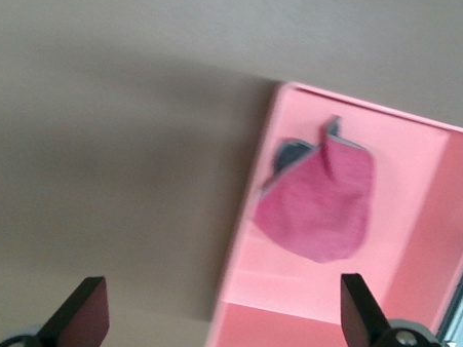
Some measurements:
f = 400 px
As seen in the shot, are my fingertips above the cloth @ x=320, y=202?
No.
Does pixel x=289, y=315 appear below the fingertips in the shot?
Yes.
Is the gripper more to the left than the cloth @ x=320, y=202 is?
yes
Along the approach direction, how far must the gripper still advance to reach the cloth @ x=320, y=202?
I'd say 11.7 in.
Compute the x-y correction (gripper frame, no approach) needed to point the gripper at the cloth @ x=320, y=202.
Move 3.7 in to the right and 2.1 in down.
